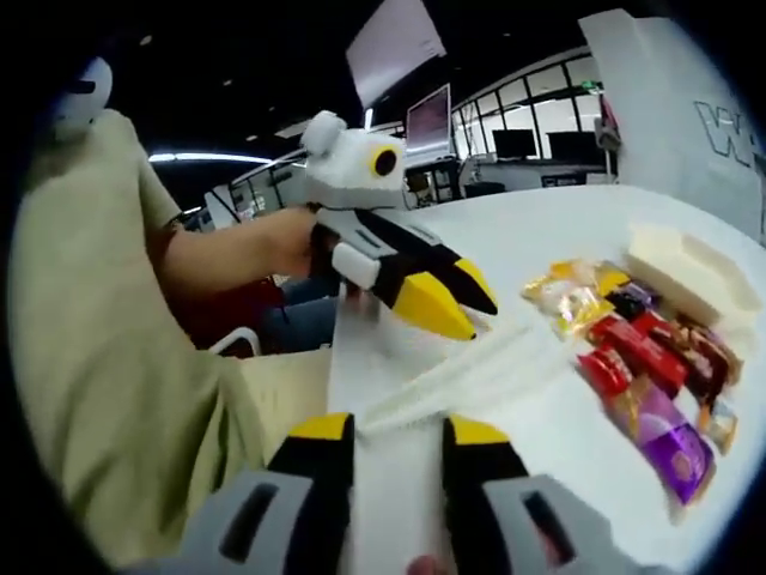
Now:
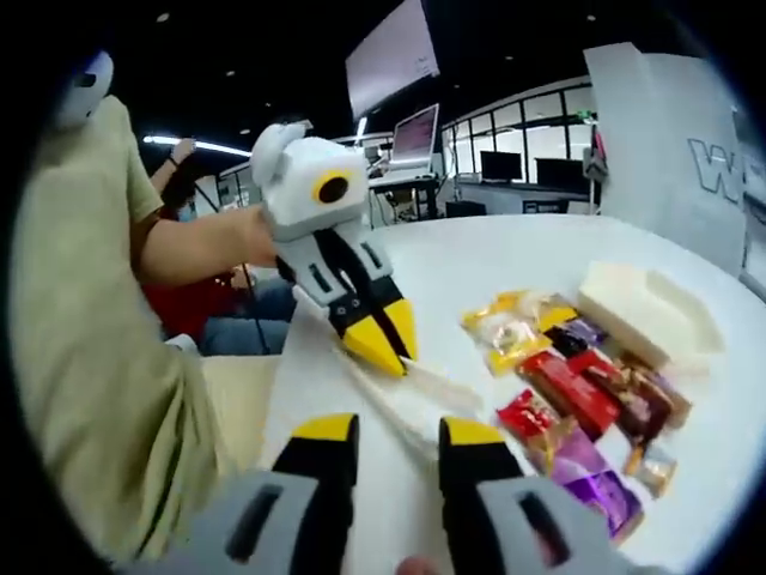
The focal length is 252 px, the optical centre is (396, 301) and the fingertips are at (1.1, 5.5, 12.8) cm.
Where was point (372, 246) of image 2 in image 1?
[413, 223]
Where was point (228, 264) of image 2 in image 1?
[260, 270]
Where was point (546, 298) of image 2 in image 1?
[599, 264]
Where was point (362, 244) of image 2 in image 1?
[405, 221]
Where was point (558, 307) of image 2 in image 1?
[610, 272]
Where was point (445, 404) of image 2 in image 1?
[521, 370]
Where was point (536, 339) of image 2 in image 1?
[599, 304]
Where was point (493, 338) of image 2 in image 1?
[558, 305]
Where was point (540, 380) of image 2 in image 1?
[611, 342]
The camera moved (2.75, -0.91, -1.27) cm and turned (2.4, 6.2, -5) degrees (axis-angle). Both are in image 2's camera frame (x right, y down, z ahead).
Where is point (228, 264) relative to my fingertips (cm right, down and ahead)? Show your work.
Match in image 1: (260, 270)
Lens distortion: too large to triangulate
Estimated depth: about 23.3 cm
Right of the camera: about -18.7 cm
Down from the camera: about -4.2 cm
From the fingertips = (right, down, depth) - fingertips = (-18.7, -4.2, 23.3) - (1.1, 5.5, 12.8) = (-19.8, -9.7, 10.5) cm
If I closed now, would that point be between the fingertips? no
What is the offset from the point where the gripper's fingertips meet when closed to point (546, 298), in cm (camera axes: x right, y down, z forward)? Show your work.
Match in image 1: (599, 264)
Lens distortion: too large to triangulate
Estimated depth: about 21.4 cm
Right of the camera: about 14.6 cm
Down from the camera: about -0.3 cm
From the fingertips = (right, down, depth) - fingertips = (14.6, -0.3, 21.4) - (1.1, 5.5, 12.8) = (13.5, -5.8, 8.6) cm
If I closed now, would that point be between the fingertips? no
